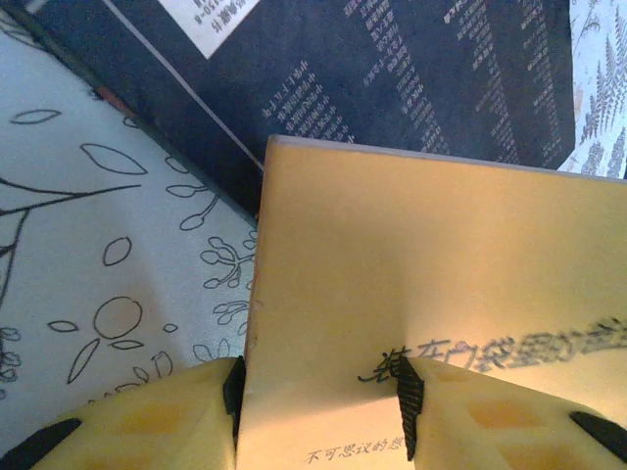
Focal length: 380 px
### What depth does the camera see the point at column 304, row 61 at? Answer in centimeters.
8.2 cm

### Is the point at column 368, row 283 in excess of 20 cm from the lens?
No

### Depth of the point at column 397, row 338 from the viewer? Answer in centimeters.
8.4 cm

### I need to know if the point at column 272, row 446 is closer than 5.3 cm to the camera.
No

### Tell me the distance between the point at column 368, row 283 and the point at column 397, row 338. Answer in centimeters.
1.7 cm

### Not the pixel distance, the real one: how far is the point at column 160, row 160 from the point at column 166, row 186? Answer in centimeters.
0.5 cm

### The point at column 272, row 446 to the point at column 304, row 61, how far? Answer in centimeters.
8.5 cm

